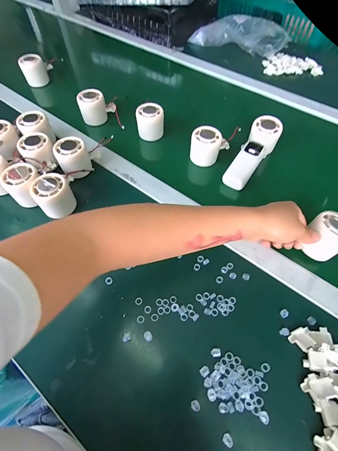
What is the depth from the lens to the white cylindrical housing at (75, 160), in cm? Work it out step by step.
Opposite edges: (64, 137), (82, 177)
Actual span across the view ≈ 8.0 cm
Apparent span = √((82 - 64)² + (177 - 137)²) = 44 px
Focal length ≈ 240 px
Depth = focal length × actual span / apparent span = 240 × 8.0 / 44 = 43.6 cm
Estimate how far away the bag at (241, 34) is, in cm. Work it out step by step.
Opposite edges: (198, 28), (287, 44)
Actual span across the view ≈ 26.9 cm
Apparent span = √((287 - 198)² + (44 - 28)²) = 90 px
Depth = focal length × actual span / apparent span = 240 × 26.9 / 90 = 71.7 cm
